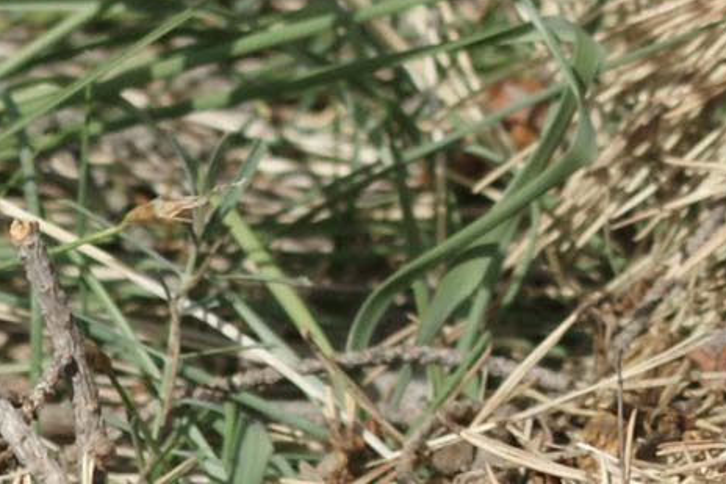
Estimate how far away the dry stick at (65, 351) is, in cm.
204.3
